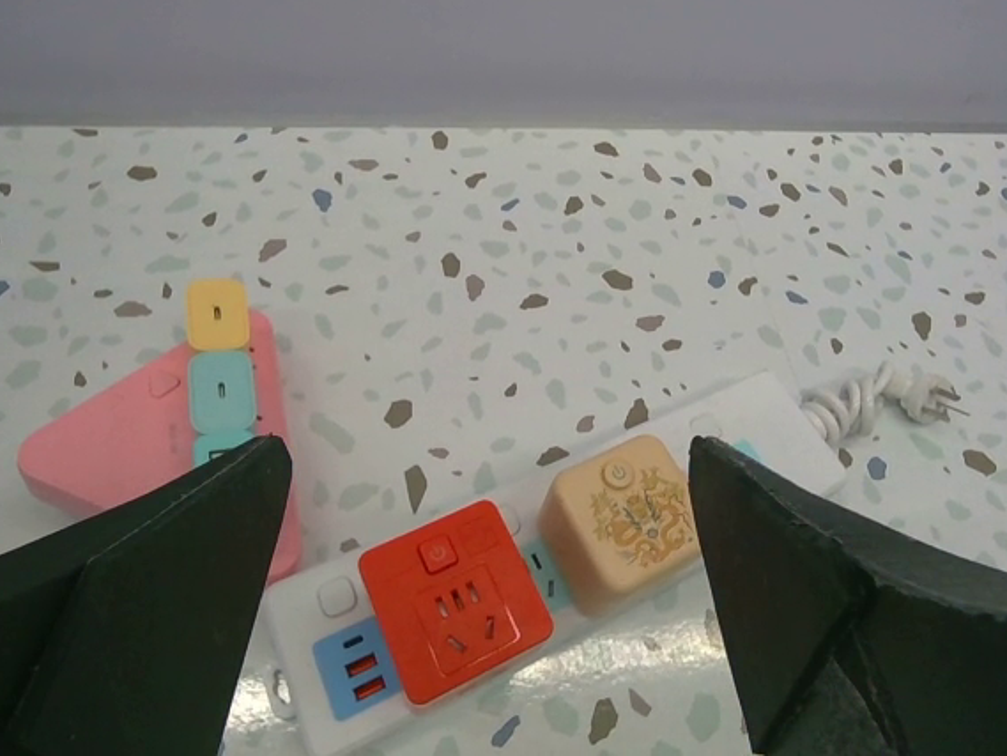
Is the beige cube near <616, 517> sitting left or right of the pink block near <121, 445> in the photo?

right

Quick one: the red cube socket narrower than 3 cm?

no

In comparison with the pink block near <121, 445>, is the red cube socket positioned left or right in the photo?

right

